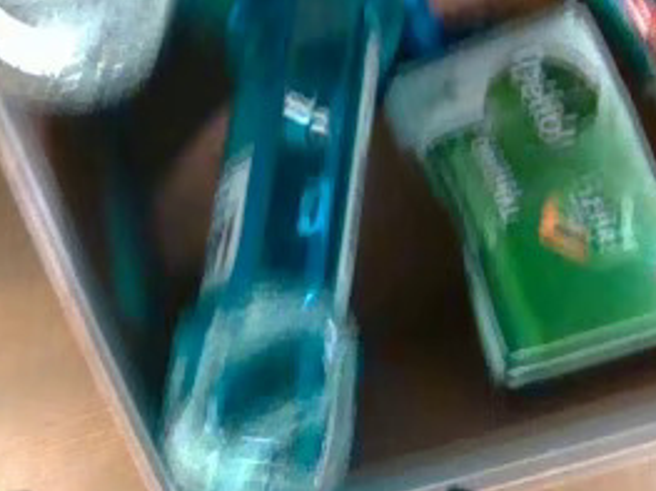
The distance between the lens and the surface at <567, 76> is 22.0 cm.
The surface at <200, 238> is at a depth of 25.5 cm.
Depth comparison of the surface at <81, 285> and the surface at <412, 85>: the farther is the surface at <412, 85>.
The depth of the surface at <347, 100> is 16.5 cm.
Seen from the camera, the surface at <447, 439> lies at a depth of 20.7 cm.
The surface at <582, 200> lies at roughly 20.7 cm from the camera.
